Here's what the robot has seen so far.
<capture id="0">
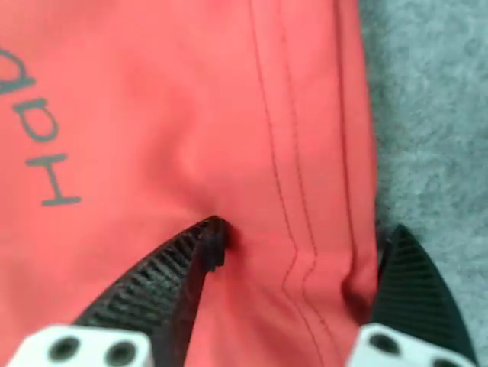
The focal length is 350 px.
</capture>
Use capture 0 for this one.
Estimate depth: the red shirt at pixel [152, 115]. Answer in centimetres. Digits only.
11.0

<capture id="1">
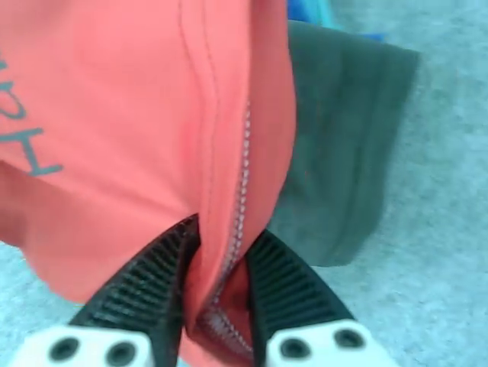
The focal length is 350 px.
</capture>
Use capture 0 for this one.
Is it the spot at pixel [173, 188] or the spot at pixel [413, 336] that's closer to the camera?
spot at pixel [413, 336]

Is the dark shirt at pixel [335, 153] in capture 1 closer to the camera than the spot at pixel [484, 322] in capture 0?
no

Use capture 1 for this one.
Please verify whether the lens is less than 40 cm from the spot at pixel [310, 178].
yes

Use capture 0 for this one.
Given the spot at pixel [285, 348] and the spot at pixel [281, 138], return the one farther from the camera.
spot at pixel [285, 348]

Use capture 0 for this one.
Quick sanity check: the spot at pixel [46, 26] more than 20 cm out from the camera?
no

